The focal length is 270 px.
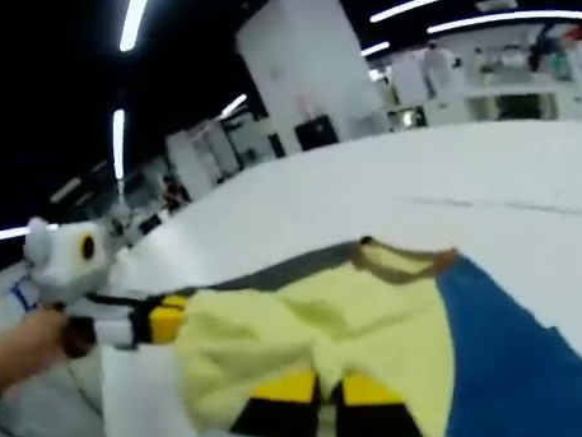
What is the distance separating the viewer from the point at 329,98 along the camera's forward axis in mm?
2639

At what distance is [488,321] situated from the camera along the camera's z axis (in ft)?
0.512

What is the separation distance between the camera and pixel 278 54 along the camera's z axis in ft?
8.862

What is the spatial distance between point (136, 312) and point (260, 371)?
130 millimetres

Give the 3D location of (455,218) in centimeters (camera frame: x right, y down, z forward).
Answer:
(21.9, -0.5, 31.0)

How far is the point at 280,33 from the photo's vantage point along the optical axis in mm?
2518

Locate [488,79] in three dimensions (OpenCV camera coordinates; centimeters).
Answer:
(325.7, -256.7, 322.6)

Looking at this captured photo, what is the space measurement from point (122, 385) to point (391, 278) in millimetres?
411

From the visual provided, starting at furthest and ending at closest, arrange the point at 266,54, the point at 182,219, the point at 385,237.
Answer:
the point at 266,54
the point at 182,219
the point at 385,237

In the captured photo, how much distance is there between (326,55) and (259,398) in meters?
3.192

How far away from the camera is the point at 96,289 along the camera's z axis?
0.695 feet

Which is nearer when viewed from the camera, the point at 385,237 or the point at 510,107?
the point at 385,237

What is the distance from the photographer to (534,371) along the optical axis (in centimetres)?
9.8

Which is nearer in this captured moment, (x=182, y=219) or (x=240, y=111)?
(x=182, y=219)

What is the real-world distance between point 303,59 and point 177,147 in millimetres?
3862

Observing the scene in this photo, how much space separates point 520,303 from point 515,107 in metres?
3.178

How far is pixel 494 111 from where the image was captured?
84.65 inches

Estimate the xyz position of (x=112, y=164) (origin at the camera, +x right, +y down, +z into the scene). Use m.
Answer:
(-3.978, -1.292, 4.913)

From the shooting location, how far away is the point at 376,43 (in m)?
4.765

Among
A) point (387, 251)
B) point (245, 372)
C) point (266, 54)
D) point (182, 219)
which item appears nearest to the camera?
point (245, 372)

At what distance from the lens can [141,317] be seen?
182 millimetres

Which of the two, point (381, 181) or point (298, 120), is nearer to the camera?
point (381, 181)

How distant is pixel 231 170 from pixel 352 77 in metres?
3.681
